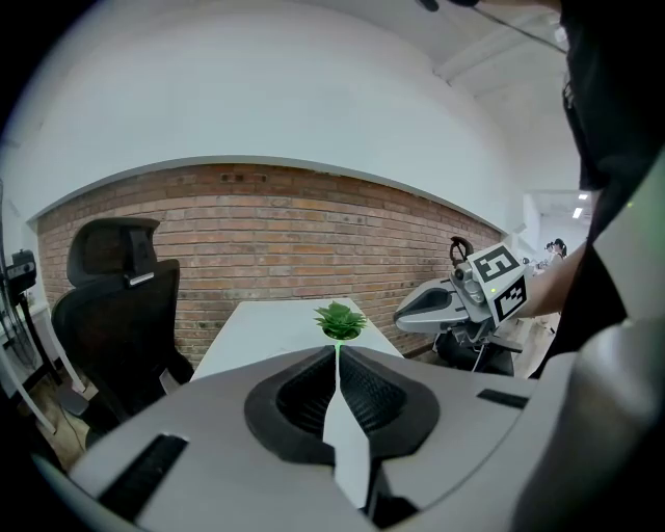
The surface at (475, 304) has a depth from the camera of 164 millimeters.
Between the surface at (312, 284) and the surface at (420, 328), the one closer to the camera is the surface at (420, 328).
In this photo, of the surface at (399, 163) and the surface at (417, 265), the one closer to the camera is the surface at (399, 163).
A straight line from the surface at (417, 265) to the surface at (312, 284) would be 805 millimeters long.
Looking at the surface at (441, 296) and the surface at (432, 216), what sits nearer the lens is the surface at (441, 296).
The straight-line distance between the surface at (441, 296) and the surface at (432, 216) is 1152 millimeters.
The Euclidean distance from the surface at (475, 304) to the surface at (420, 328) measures 82 millimeters.
